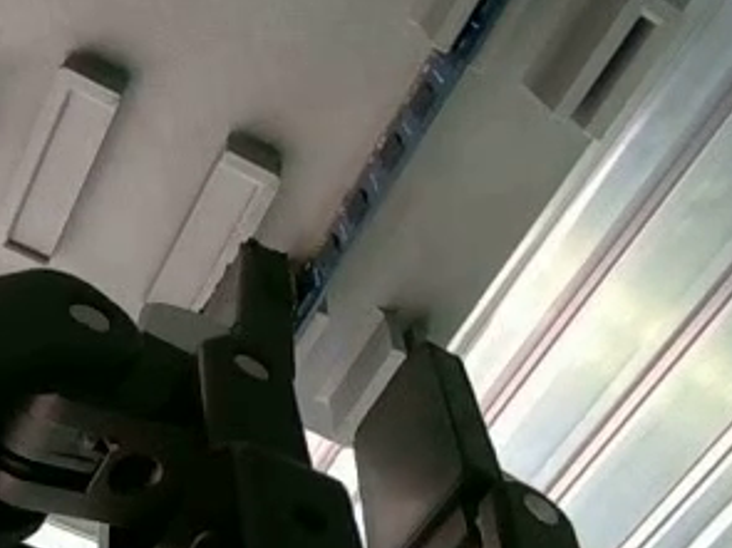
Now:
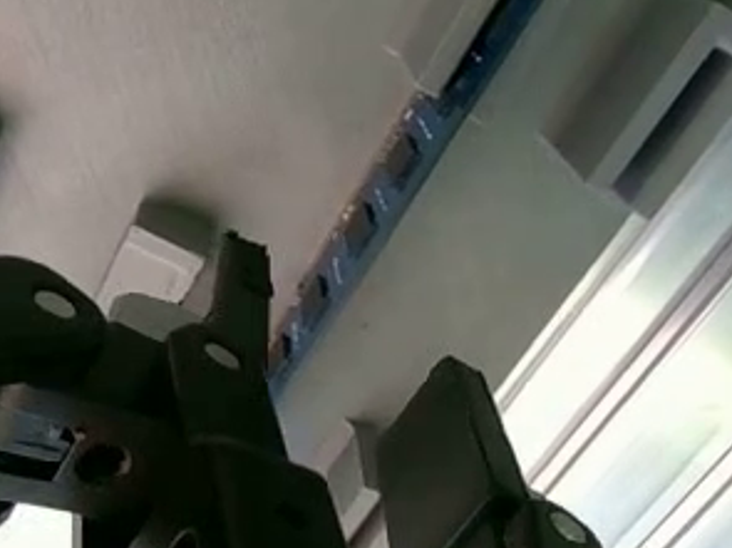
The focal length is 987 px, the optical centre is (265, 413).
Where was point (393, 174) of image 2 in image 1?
[415, 111]
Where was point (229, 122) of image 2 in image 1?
[295, 75]
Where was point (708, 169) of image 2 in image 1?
[647, 111]
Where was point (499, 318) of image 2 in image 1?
[493, 225]
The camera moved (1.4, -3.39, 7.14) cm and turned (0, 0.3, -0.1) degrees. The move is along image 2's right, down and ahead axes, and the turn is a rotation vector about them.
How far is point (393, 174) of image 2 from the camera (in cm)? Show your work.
Same point in image 1: (415, 111)
Lens distortion: small
Without the rotation = (415, 111) rotated by (0, -0.3, 0.1) degrees = (410, 111)
Shift in y = 111 - 174 = -63 px
Pixels from centre = 111 - 413 = -302 px
Depth = (focal length · move down - pixels from centre · move ahead) / shift = (987 · (-3.39) - (-302) · 7.14) / (-63) = (-3345.93 - (-2156.28)) / (-63) = -1189.65 / (-63) = 18.9 cm
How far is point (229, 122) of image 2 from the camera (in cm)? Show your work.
Same point in image 1: (295, 75)
Lens distortion: small
Without the rotation = (295, 75) rotated by (0, -0.3, 0.1) degrees = (290, 75)
Shift in x = 290 - 229 = 61 px
Pixels from centre = 290 - 265 = 25 px
Depth = (focal length · move right - pixels from centre · move ahead) / shift = (987 · 1.4 - 25 · 7.14) / 61 = (1381.8 - 178.5) / 61 = 1203.3 / 61 = 19.7 cm
